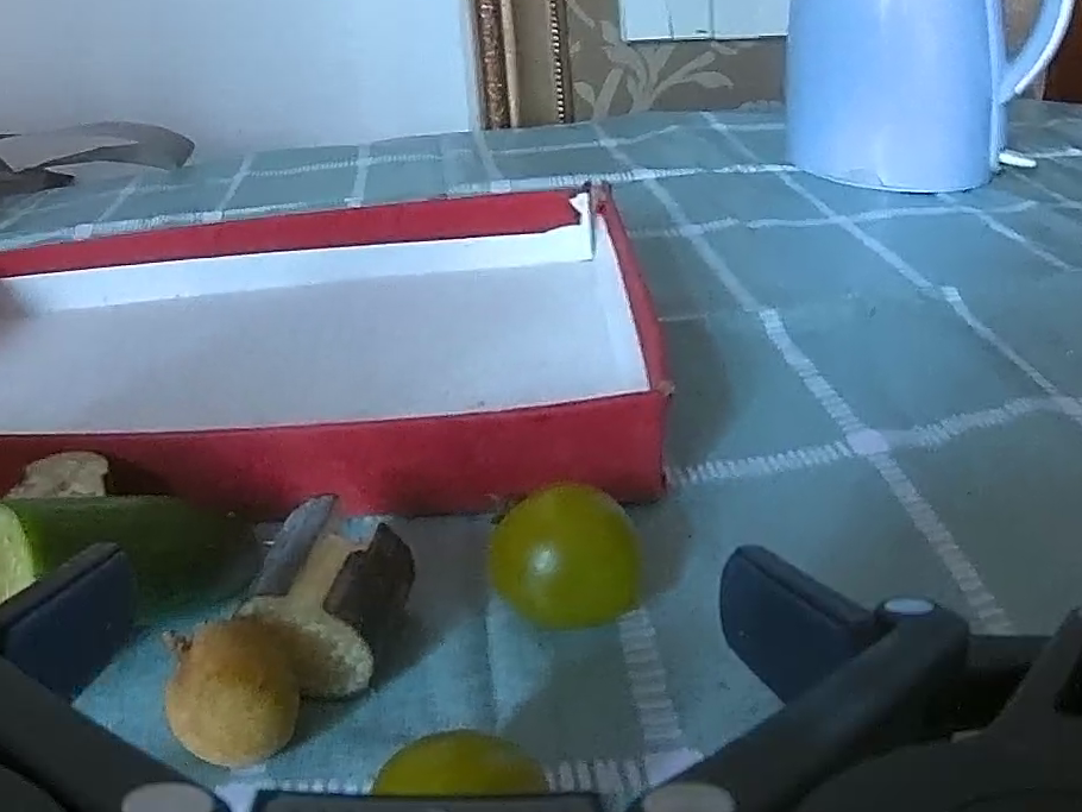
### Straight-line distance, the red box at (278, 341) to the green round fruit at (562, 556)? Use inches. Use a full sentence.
In the real scene, the red box at (278, 341) and the green round fruit at (562, 556) are separated by 8 inches, point to point.

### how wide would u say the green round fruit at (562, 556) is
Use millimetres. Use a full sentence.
The true width of the green round fruit at (562, 556) is 35 millimetres.

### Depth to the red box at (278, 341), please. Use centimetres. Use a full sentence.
Relative to the camera, the red box at (278, 341) sits at a depth of 36 centimetres.

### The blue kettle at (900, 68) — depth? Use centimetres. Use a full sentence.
From where the picture was taken, the blue kettle at (900, 68) is about 46 centimetres away.

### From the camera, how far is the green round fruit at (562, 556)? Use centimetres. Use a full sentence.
The distance between the lens and the green round fruit at (562, 556) is 19 centimetres.

